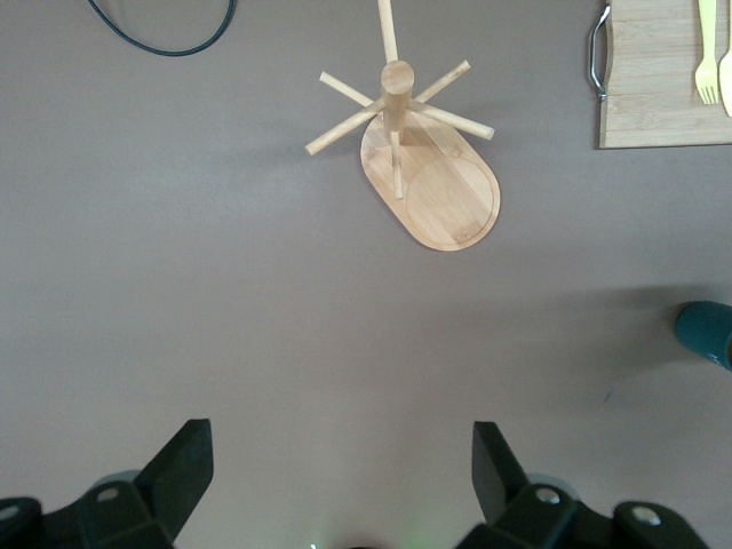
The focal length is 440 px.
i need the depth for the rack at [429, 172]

Around 60.1cm.

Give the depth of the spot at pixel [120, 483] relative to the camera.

Around 11.1cm.

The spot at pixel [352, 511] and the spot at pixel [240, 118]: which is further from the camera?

The spot at pixel [352, 511].

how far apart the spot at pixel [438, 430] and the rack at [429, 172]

Around 38.4cm.

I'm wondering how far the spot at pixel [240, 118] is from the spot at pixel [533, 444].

Around 64.2cm.

